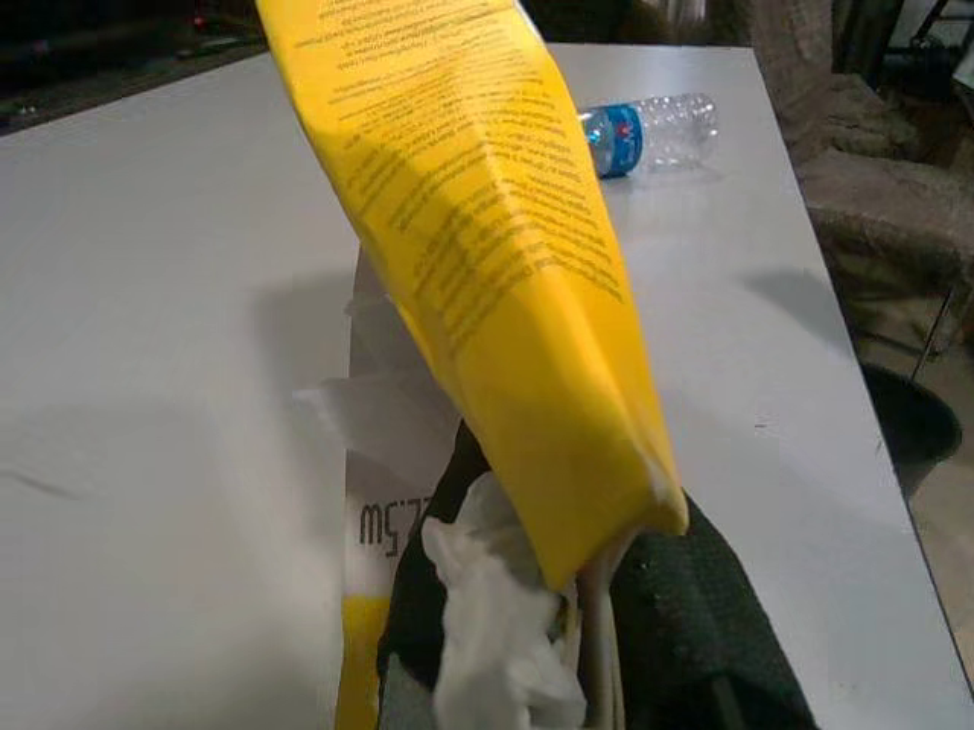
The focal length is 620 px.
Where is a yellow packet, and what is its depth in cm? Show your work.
Position in the image: (434, 105)
Opposite edges: (394, 300), (603, 205)
Apparent span = √((603 - 394)² + (300 - 205)²) = 230 px
True span ≈ 3.2 cm
Depth = focal length · true span / apparent span = 620 · 3.2 / 230 = 8.6 cm
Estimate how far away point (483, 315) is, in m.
0.07
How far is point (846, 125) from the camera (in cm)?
140.0
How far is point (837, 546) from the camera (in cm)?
19.0
